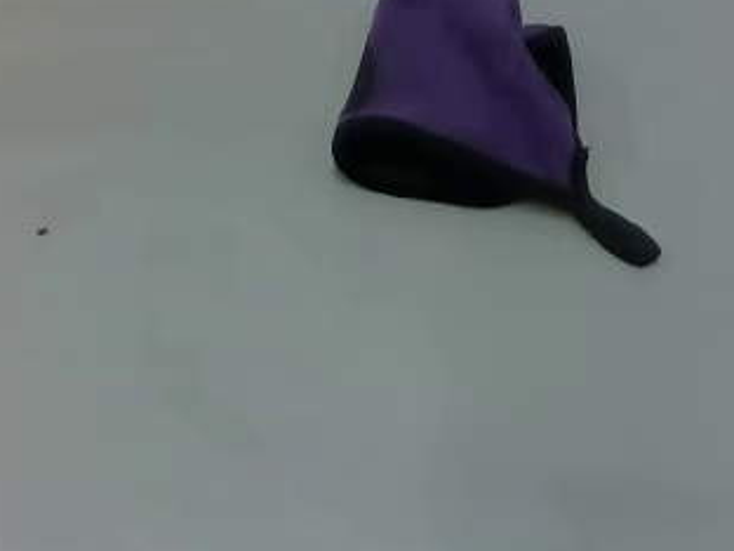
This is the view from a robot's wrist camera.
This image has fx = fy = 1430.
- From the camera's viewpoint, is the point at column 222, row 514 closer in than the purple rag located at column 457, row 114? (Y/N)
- Y
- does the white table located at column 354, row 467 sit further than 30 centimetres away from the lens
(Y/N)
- Y
